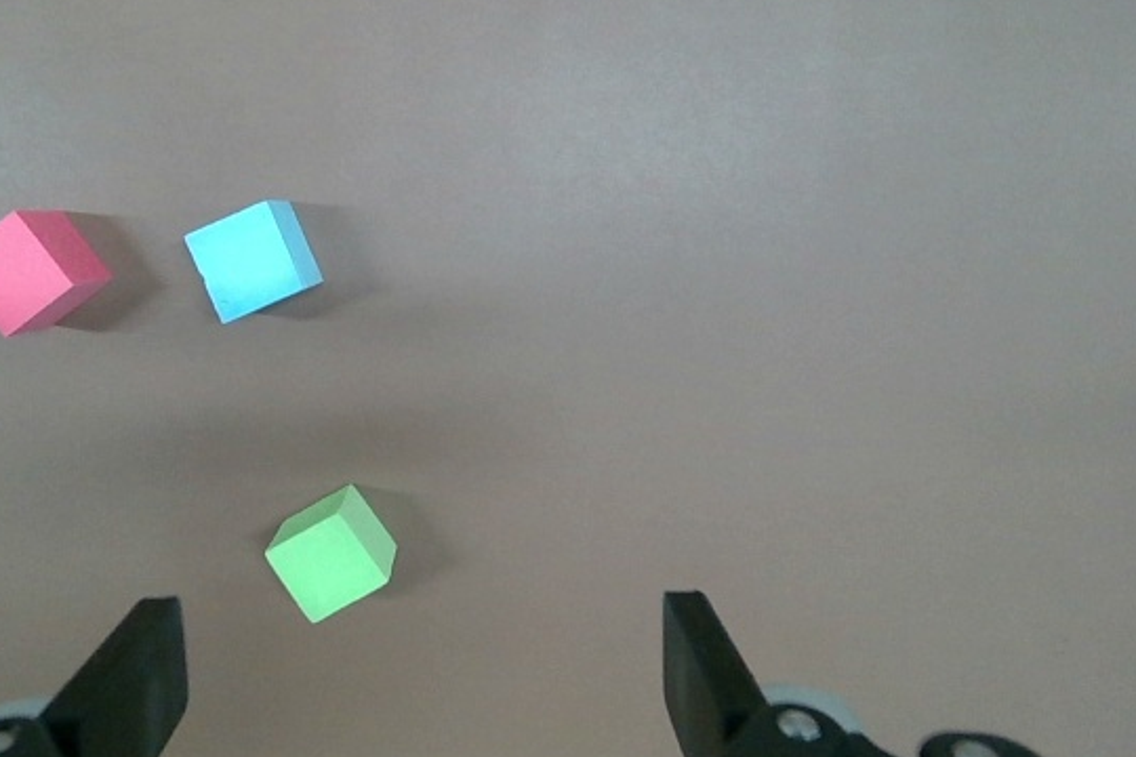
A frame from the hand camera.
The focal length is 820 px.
* **the green block at (333,551) width:** 0.075 m.
* **the pink block at (28,272) distance from the green block at (333,551):** 0.264 m.
